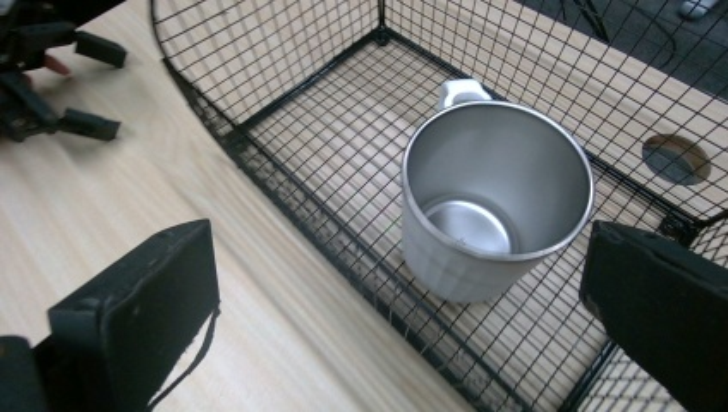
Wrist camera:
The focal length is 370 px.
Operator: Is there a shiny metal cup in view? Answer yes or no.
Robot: yes
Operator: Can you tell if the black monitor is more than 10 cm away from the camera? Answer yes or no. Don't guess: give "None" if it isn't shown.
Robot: None
